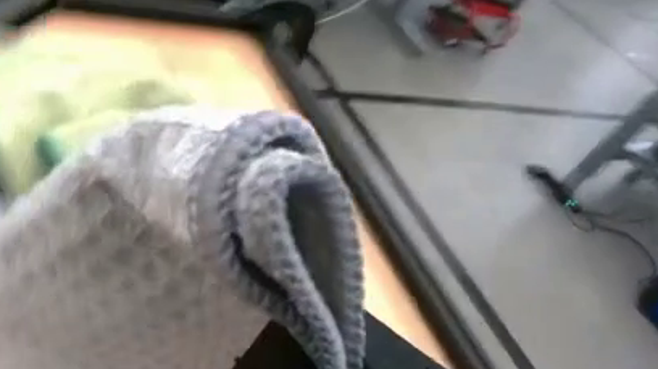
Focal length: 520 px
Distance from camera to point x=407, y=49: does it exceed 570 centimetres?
no

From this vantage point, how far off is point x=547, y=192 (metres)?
Approximately 2.552 metres.

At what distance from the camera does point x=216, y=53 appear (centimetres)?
The depth is 55.9 centimetres.

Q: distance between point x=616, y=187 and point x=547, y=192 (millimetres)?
Close to 448 millimetres.

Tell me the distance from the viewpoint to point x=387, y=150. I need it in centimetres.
224.7 centimetres, roughly.

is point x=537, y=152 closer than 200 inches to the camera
yes

